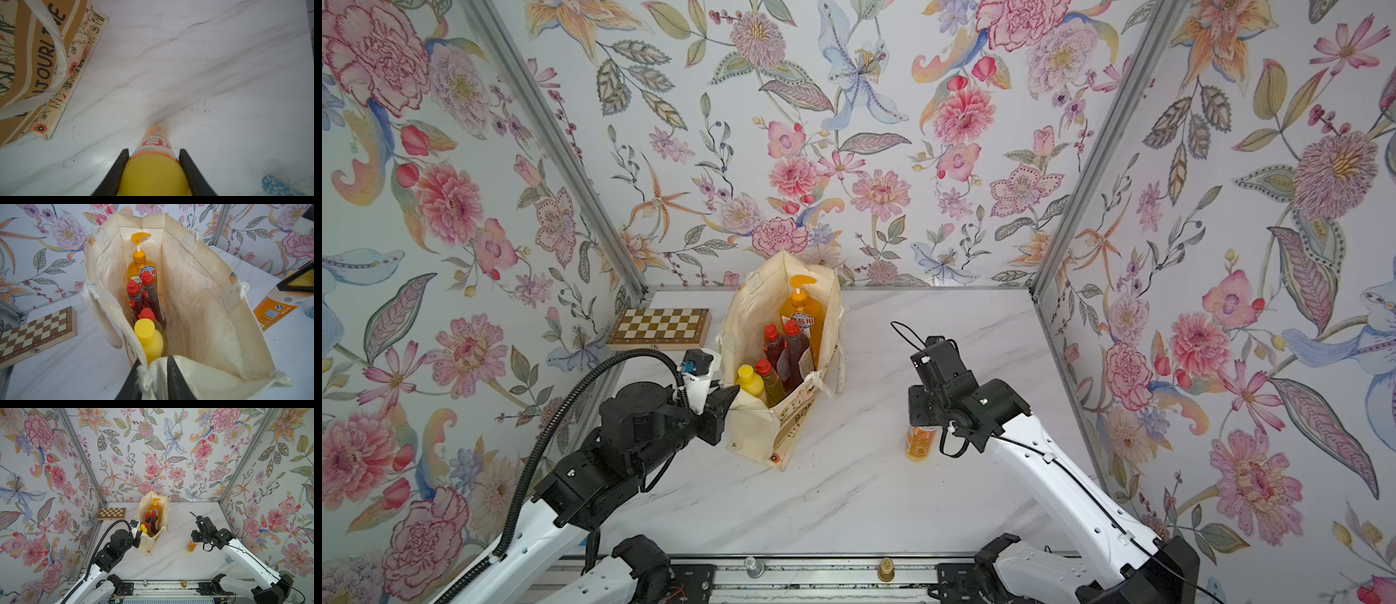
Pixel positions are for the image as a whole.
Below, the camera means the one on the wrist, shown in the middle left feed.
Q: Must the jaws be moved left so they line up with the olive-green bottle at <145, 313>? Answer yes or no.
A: Yes
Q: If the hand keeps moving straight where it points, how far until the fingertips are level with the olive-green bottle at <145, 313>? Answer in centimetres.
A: Approximately 11.2 centimetres
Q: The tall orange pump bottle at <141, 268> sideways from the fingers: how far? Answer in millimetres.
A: 39 millimetres to the left
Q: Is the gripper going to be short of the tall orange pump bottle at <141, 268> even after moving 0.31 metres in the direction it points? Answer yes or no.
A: No
